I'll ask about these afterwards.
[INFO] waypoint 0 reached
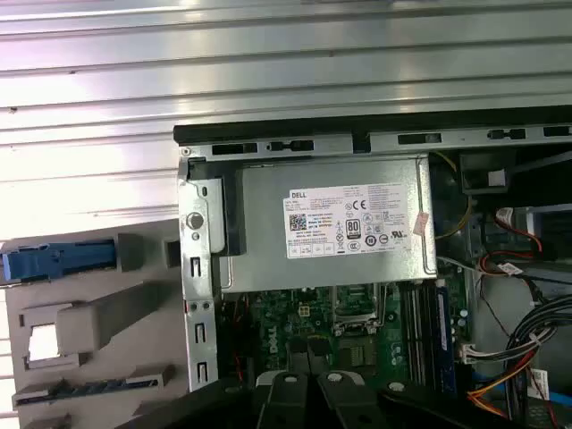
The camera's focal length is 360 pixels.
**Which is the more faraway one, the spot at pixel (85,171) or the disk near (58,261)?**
The more distant is the spot at pixel (85,171).

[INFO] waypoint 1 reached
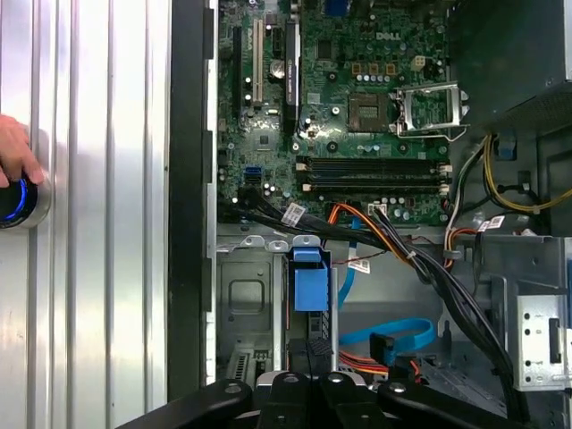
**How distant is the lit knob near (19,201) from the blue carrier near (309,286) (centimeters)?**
About 30.5 cm.

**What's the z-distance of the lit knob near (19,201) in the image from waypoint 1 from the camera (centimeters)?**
Close to 34.2 cm.

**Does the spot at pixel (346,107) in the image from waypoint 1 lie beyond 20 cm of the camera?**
yes

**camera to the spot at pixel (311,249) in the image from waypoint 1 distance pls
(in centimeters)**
Somewhere near 22.5 cm.

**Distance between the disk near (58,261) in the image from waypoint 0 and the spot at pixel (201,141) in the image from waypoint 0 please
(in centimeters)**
They're about 13.9 cm apart.

